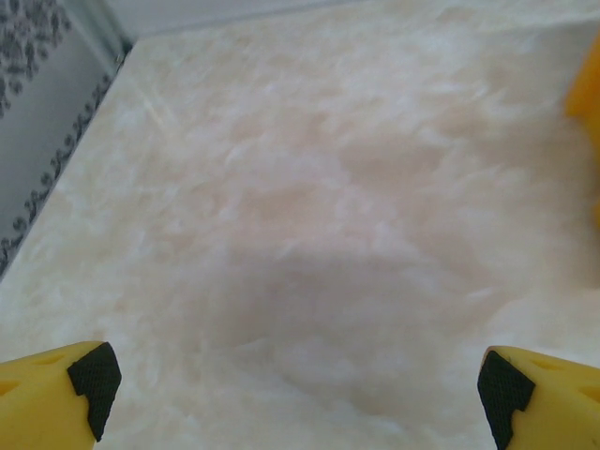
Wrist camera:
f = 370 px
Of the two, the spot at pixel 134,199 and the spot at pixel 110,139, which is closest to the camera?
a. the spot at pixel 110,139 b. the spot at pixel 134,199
b
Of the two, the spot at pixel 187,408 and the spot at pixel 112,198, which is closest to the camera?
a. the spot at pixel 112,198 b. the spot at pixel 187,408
b
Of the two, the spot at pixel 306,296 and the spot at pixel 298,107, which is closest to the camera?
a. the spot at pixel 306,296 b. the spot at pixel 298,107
a
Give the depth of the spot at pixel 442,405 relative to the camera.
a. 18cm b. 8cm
a
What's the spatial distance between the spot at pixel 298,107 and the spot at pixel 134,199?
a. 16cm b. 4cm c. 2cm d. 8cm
a
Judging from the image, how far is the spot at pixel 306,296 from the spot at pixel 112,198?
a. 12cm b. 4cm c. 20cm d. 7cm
c
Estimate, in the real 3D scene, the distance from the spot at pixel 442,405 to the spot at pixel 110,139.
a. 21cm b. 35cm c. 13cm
b
